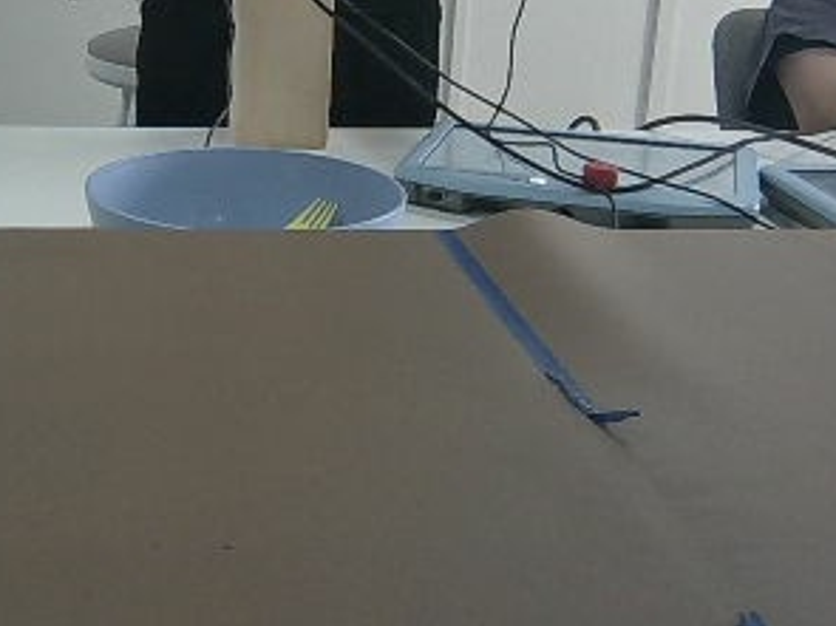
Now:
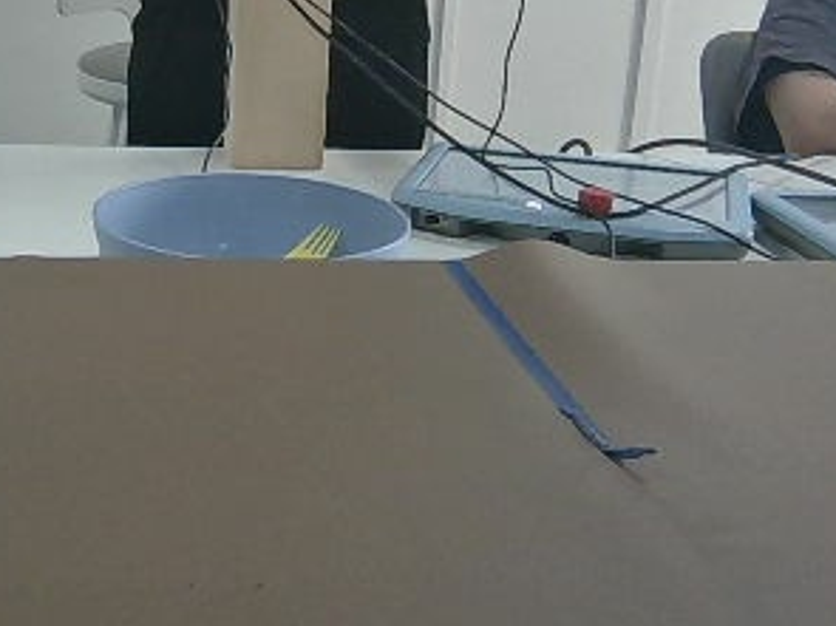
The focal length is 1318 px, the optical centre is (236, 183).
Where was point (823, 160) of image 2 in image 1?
[835, 135]
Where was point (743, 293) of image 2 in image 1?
[741, 261]
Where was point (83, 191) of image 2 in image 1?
[83, 168]
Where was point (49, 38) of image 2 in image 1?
[58, 22]
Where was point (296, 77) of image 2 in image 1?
[299, 55]
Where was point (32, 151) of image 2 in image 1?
[35, 132]
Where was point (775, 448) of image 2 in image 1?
[763, 412]
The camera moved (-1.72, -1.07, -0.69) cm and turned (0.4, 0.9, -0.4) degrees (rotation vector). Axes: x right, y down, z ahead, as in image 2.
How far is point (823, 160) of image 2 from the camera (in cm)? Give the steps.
Same point in image 1: (835, 135)
Lens distortion: small
Without the rotation = (835, 135) rotated by (-0.4, -0.9, 0.4) degrees = (810, 149)
Disparity in x = 810 - 823 = -13 px
Pixels from centre = 810 - 236 = 574 px
Depth = (focal length * move right - pixels from centre * move ahead) / disparity = (1318 * (-1.72) - 574 * (-0.69)) / (-13) = (-2266.96 - (-396.06)) / (-13) = -1870.9 / (-13) = 143.9 cm
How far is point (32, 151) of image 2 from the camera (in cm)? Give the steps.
Same point in image 1: (35, 132)
Lens distortion: small
Without the rotation = (35, 132) rotated by (-0.4, -0.9, 0.4) degrees = (14, 140)
Disparity in x = 14 - 32 = -18 px
Pixels from centre = 14 - 236 = -222 px
Depth = (focal length * move right - pixels from centre * move ahead) / disparity = (1318 * (-1.72) - (-222) * (-0.69)) / (-18) = (-2266.96 - 153.18) / (-18) = -2420.14 / (-18) = 134.5 cm
